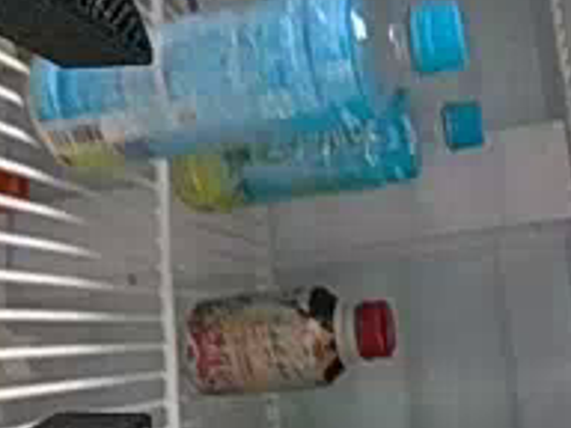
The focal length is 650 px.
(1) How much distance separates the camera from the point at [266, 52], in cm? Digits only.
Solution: 28.7
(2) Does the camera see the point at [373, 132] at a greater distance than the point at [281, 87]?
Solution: Yes.
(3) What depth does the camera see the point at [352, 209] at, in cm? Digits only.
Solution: 56.2
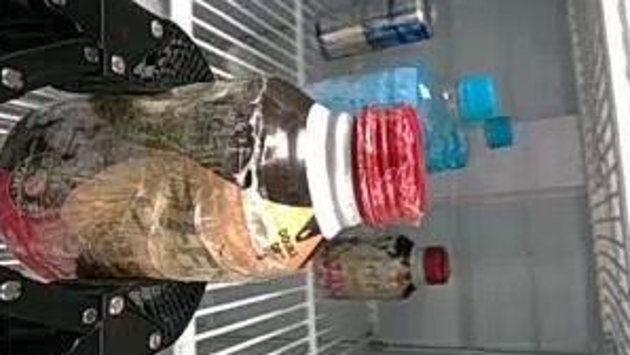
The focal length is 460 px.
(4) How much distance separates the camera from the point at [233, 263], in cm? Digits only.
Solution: 13.5
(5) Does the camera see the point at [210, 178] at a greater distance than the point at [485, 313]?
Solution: No.
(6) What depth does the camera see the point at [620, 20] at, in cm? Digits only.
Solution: 21.2
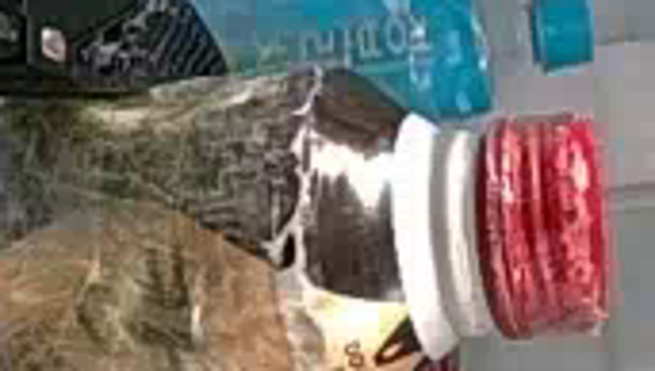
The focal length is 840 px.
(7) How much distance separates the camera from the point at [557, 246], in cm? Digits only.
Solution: 12.9
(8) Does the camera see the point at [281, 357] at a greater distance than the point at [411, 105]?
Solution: No.
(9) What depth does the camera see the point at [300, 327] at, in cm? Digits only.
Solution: 12.9
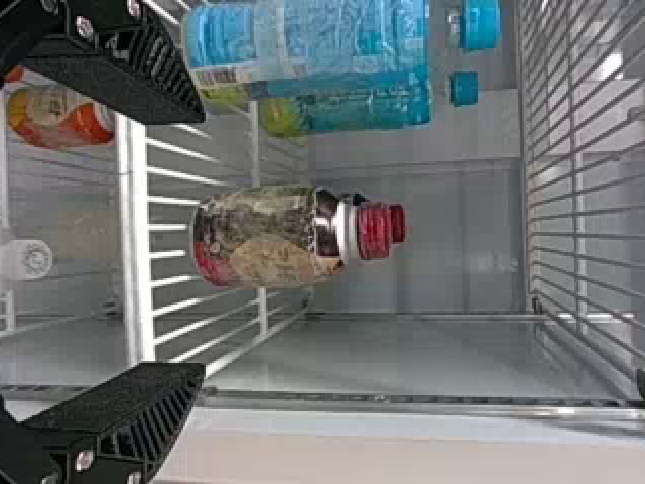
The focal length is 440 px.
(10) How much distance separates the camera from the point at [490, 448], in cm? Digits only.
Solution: 20.0
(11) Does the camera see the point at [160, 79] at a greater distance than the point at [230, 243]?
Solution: No.
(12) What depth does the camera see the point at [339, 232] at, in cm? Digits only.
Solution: 28.1
